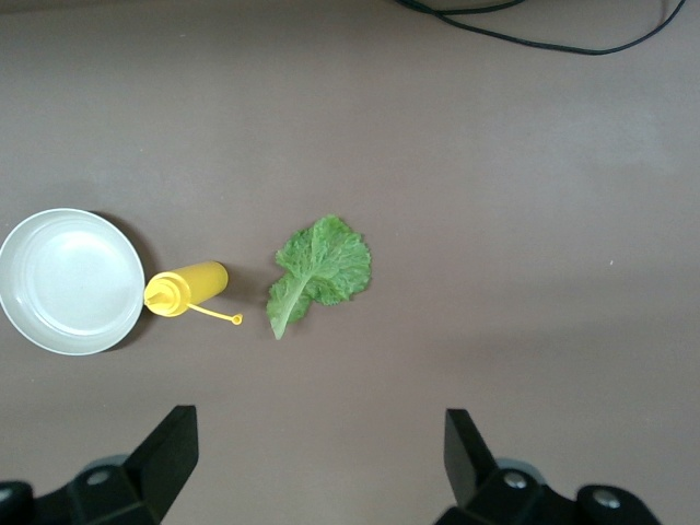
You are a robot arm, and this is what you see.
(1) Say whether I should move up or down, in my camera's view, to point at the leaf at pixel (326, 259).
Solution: up
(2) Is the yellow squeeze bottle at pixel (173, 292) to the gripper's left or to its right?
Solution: left
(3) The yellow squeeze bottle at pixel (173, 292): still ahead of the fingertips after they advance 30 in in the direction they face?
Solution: no
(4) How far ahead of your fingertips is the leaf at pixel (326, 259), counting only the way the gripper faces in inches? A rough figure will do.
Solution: 16 in
